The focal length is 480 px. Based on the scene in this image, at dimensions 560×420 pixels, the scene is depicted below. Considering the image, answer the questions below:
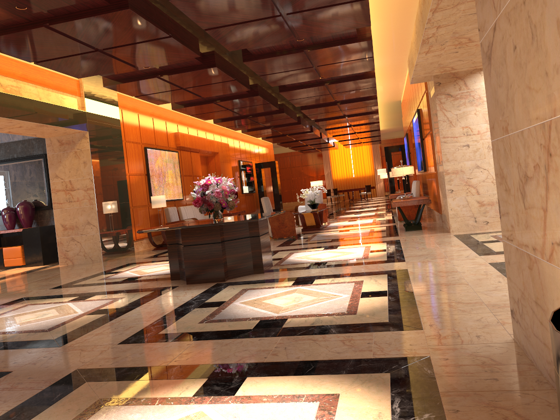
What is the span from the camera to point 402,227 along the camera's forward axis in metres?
10.2

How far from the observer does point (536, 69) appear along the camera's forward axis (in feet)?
6.48

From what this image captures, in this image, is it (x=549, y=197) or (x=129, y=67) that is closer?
(x=549, y=197)

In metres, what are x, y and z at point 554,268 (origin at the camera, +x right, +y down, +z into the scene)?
(1.15, 0.33, 2.03)

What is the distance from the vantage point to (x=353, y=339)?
3.22 meters

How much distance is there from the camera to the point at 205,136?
17.0 metres

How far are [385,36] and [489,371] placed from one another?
934cm

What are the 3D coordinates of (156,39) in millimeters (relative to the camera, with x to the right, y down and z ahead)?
(-1683, -2061, 6614)

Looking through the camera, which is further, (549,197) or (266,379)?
(266,379)

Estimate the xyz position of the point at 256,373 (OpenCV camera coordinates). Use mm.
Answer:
(-135, 1062, 2809)

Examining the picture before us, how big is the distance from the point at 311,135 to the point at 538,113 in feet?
61.9

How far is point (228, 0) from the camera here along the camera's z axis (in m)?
5.56

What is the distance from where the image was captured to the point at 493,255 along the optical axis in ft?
18.8

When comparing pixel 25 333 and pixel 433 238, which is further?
pixel 433 238

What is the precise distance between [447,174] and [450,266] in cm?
331

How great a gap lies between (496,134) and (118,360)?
2.85 m

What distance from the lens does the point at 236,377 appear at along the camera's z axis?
2.79 m

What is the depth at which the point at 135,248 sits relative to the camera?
38.2ft

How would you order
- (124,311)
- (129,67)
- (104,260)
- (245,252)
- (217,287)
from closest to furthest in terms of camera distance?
(124,311), (217,287), (245,252), (129,67), (104,260)

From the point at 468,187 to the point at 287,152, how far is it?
26.0 meters

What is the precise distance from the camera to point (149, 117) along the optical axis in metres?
13.0

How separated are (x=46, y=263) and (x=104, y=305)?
249 inches

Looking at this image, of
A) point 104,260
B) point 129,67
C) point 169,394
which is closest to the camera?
point 169,394
